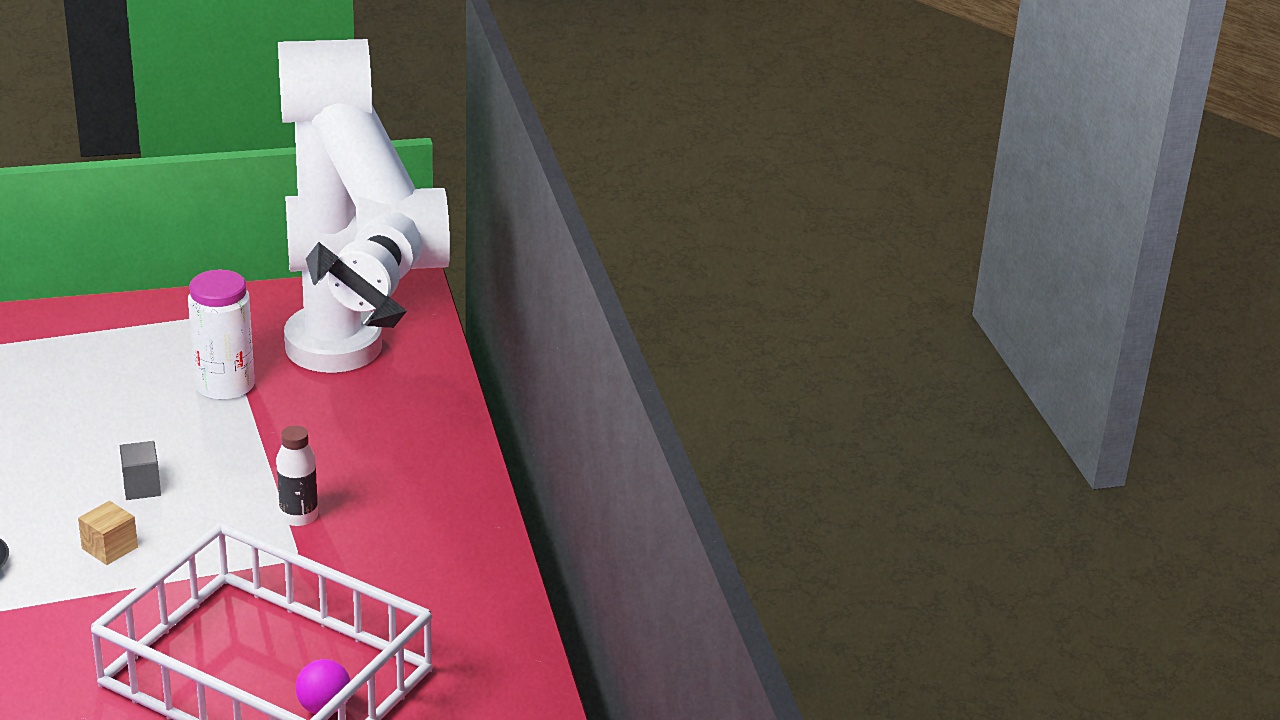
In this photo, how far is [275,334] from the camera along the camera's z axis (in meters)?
2.792

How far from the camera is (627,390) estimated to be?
2.035m

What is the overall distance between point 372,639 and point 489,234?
2.191 ft

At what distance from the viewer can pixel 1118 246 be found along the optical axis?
3791mm

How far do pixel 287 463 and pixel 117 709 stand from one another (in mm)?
356

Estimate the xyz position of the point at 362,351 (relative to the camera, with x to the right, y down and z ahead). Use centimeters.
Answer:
(-35.3, -1.1, 271.9)

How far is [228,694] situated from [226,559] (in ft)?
0.894

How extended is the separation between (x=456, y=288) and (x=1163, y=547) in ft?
5.105

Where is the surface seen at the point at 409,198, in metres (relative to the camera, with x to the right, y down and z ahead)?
(-0.268, -0.188, 2.487)

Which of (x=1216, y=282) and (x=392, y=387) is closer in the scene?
(x=392, y=387)

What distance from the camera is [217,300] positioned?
2.576 meters

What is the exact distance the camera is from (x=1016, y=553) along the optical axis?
12.545 feet

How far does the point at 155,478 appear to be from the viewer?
2.473 metres

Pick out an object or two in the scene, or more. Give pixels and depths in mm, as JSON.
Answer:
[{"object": "ball", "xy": [320, 684], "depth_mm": 2160}, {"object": "jar", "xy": [221, 335], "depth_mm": 2600}]

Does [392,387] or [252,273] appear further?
[252,273]

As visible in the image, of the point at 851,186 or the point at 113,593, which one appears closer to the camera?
the point at 113,593

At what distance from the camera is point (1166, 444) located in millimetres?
4132

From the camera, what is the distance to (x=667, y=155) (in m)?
5.042
